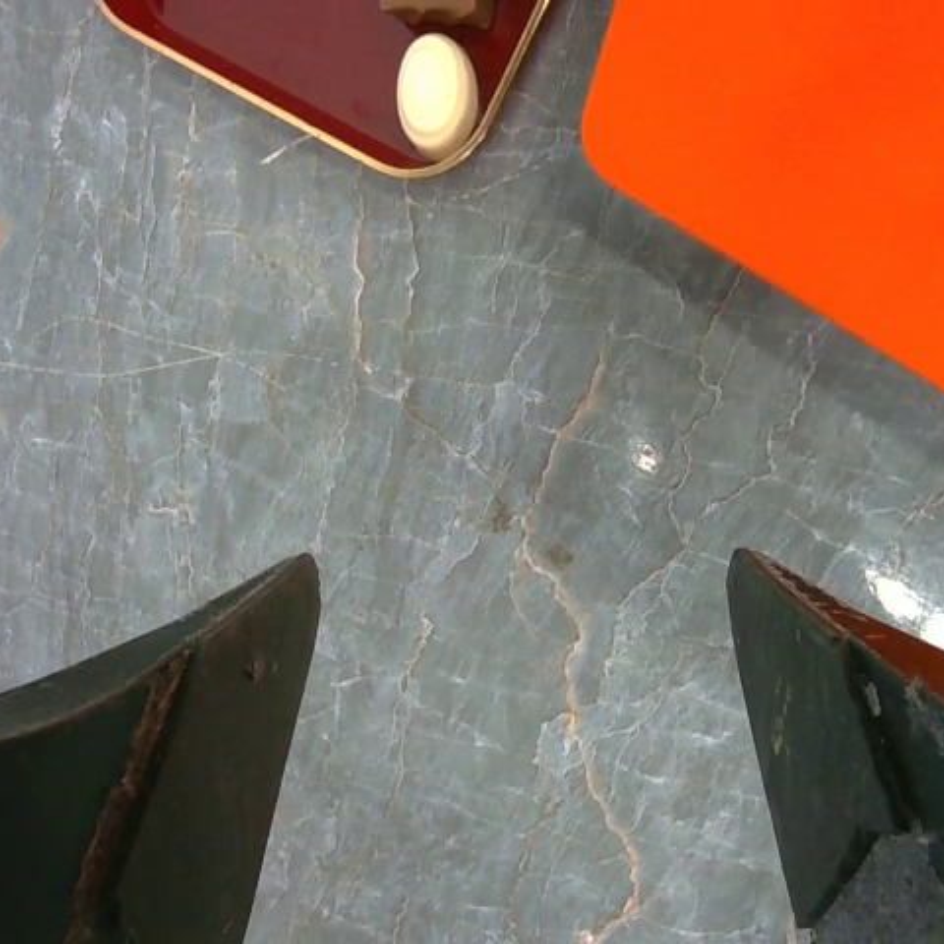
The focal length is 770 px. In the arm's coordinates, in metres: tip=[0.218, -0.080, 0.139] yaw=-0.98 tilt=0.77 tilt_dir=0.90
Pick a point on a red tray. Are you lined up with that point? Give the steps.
Red tray: pixel (315, 63)
Where the gripper would land if it went straight down: (634, 473)
Offset right in the picture ≈ -0.114 m
Offset up in the picture ≈ 0.146 m
Picture right, in the arm's axes = (cos(yaw), sin(yaw)) = (cos(-0.98), sin(-0.98)) = (0.557, -0.830)
Picture up, in the arm's axes = (-sin(yaw), cos(yaw)) = (0.830, 0.557)
Move = offset right × picture right + offset up × picture up = -0.114 × (0.557, -0.830) + 0.146 × (0.830, 0.557) = (0.058, 0.176) m
Target = tip + move = (0.218, -0.080) + (0.058, 0.176) = (0.276, 0.096) m
Distance to move = √(0.058² + 0.176²) = 0.185 m
Lined up (within 0.02 m)? 0.185 ≥ 0.02, so no
